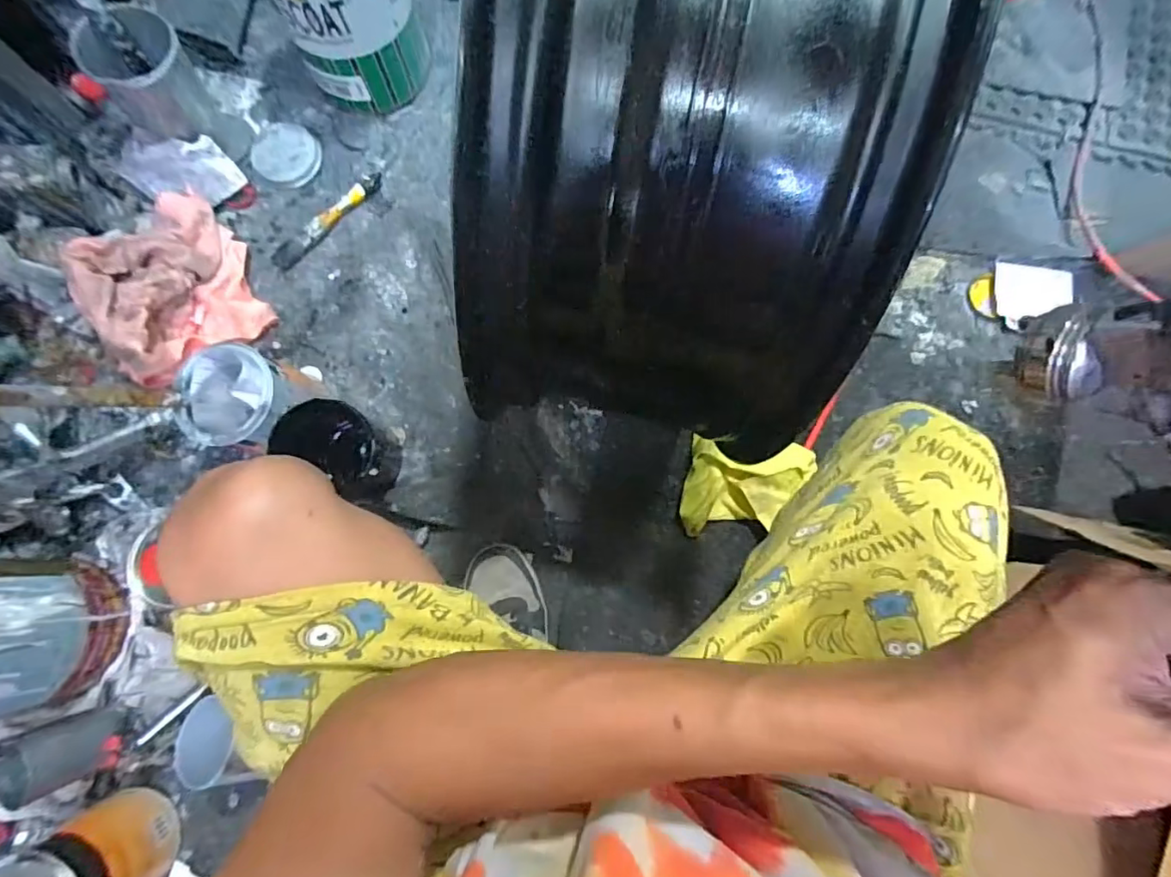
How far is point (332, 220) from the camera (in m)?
0.721
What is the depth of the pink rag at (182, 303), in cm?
66.8
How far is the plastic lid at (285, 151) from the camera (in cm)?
74.1
